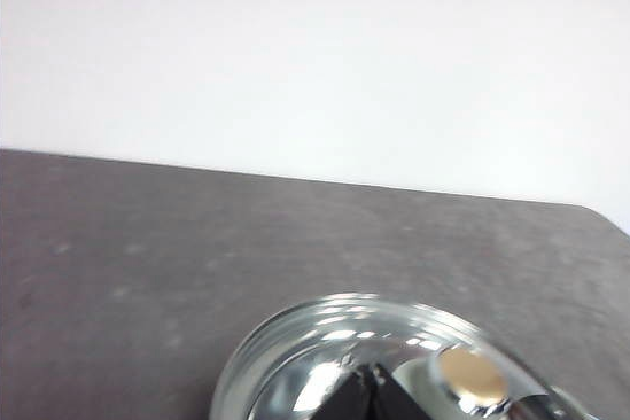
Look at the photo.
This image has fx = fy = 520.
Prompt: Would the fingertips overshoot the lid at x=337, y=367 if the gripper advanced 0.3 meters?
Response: Yes.

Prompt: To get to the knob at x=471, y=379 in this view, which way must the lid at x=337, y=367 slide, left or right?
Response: Right.

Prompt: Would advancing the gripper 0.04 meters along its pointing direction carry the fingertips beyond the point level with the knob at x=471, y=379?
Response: No.

